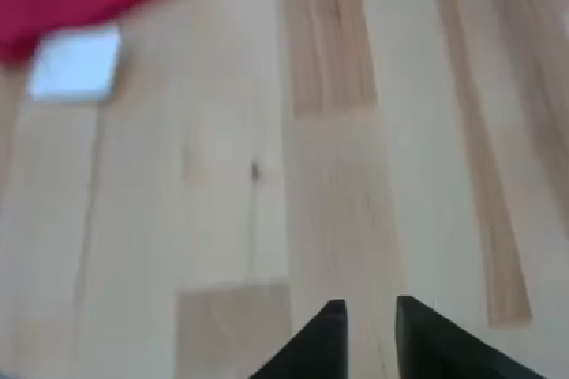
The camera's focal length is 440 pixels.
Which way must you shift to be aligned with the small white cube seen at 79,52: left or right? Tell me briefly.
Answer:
Easy: left.
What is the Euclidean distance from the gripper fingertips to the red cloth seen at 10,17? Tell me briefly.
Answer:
24.9 centimeters, roughly.
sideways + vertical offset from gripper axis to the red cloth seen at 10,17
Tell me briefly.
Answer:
You'd move 17.5 centimeters to the left and 8.7 centimeters up.
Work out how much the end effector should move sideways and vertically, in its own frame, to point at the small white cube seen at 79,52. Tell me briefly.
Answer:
Shift 13.5 centimeters to the left and 6.9 centimeters up.
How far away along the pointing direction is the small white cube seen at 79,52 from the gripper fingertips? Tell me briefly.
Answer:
About 14.1 centimeters, forward only.
